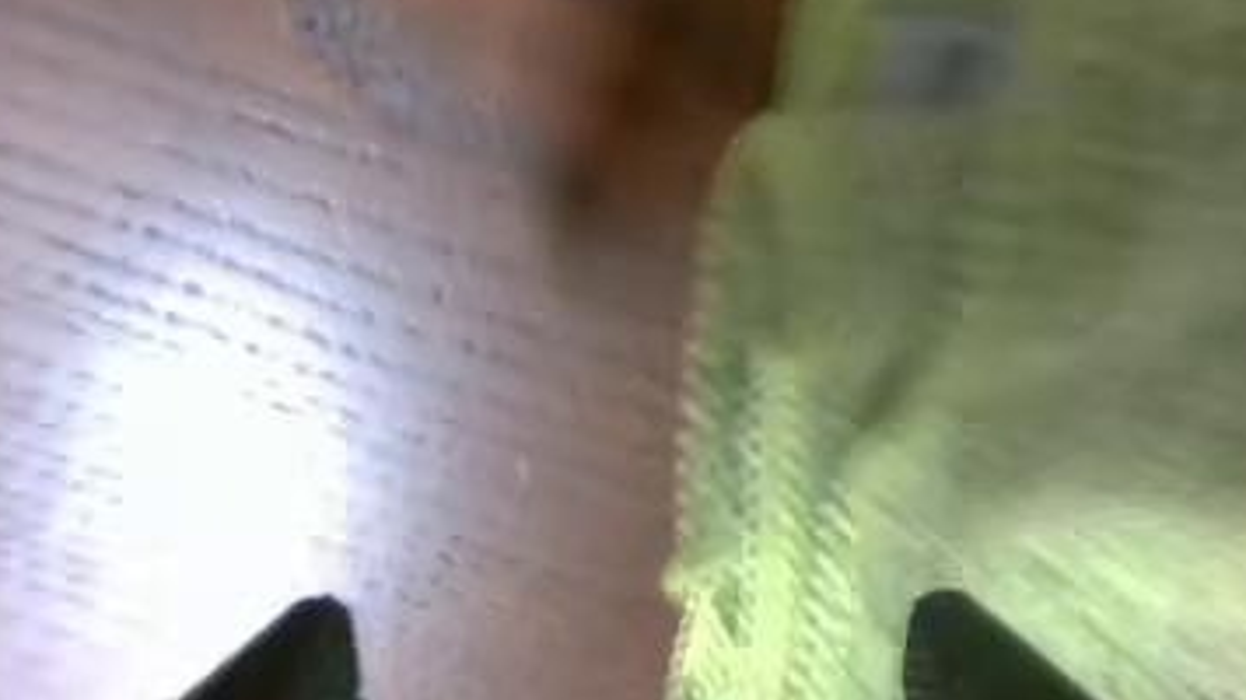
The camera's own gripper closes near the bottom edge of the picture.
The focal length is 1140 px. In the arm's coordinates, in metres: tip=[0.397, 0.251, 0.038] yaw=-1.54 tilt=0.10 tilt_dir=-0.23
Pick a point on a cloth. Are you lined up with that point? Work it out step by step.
Cloth: at (1223, 337)
Going straight down, the gripper lands at: (607, 426)
Gap right in the image ≈ 0.062 m
Gap up in the image ≈ 0.020 m
Image right, in the arm's axes = (cos(yaw), sin(yaw)) = (cos(-1.54), sin(-1.54)) = (0.031, -1.000)
Image up, in the arm's axes = (-sin(yaw), cos(yaw)) = (1.000, 0.031)
Move = gap right × image right + gap up × image up = 0.062 × (0.031, -1.000) + 0.020 × (1.000, 0.031) = (0.022, -0.061) m
New position = tip + move = (0.397, 0.251) + (0.022, -0.061) = (0.419, 0.190) m
Distance to move = √(0.022² + (-0.061)²) = 0.065 m
Lined up (within 0.02 m)? 0.065 ≥ 0.02, so no
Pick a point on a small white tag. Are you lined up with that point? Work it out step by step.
Small white tag: at (943, 61)
Going straight down, the gripper lands at: (607, 426)
Gap right in the image ≈ 0.032 m
Gap up in the image ≈ 0.047 m
Image right, in the arm's axes = (cos(yaw), sin(yaw)) = (cos(-1.54), sin(-1.54)) = (0.031, -1.000)
Image up, in the arm's axes = (-sin(yaw), cos(yaw)) = (1.000, 0.031)
Move = gap right × image right + gap up × image up = 0.032 × (0.031, -1.000) + 0.047 × (1.000, 0.031) = (0.048, -0.031) m
New position = tip + move = (0.397, 0.251) + (0.048, -0.031) = (0.445, 0.220) m
Distance to move = √(0.048² + (-0.031)²) = 0.057 m
Lined up (within 0.02 m)? 0.057 ≥ 0.02, so no
